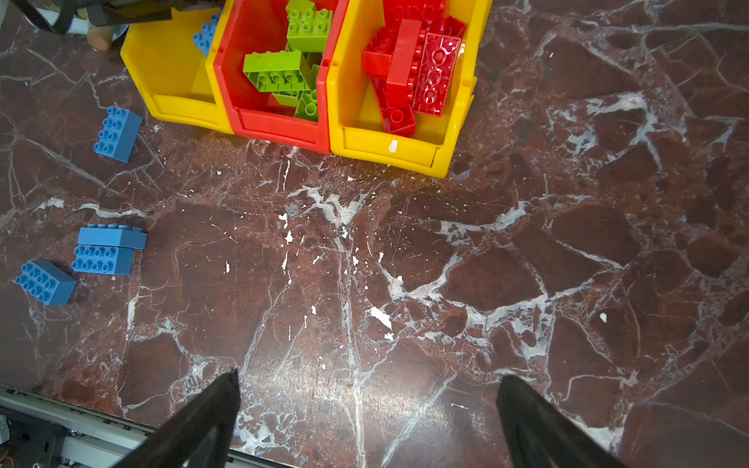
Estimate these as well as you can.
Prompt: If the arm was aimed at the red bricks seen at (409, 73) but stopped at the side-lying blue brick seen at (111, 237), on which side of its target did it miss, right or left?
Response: left

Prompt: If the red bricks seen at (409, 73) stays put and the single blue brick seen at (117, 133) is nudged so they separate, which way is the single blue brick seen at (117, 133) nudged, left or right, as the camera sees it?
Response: left

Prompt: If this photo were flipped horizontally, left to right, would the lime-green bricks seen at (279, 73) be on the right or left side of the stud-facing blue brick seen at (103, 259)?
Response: left

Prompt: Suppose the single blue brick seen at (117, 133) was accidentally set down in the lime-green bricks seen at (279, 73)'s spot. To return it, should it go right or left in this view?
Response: left

